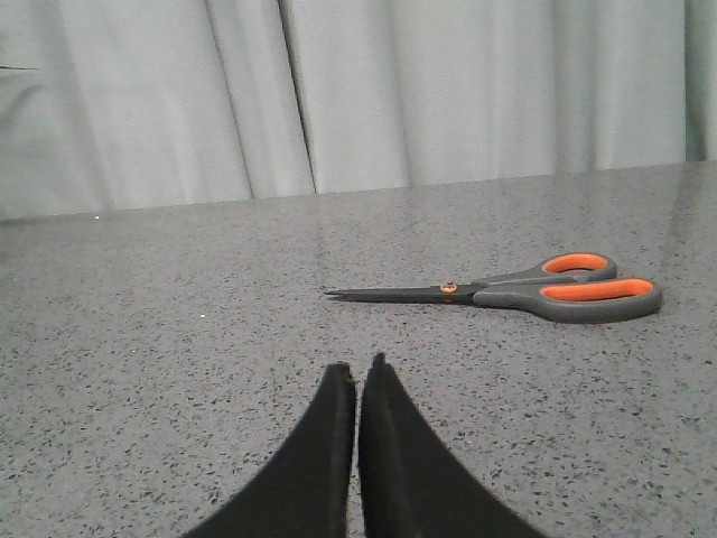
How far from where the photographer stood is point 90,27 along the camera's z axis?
0.56 m

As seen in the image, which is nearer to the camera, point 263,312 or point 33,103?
point 263,312

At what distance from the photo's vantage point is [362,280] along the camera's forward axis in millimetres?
397

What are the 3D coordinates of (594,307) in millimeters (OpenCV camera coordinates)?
(132, 34, 312)

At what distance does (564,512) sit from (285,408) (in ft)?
0.42

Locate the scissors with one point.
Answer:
(528, 290)

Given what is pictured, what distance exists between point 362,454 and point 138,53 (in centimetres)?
56.9

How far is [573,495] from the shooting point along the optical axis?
205 millimetres

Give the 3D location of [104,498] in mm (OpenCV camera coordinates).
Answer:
(-103, 101, 225)

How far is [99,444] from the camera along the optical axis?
0.840ft

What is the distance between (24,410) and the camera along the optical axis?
0.29 metres

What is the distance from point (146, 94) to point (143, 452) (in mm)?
437

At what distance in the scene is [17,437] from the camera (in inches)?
10.47

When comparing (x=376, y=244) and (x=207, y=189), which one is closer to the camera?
(x=376, y=244)

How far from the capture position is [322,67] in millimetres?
560

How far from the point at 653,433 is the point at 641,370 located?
46 millimetres

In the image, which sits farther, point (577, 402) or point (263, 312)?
point (263, 312)

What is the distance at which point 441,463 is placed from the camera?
7.8cm
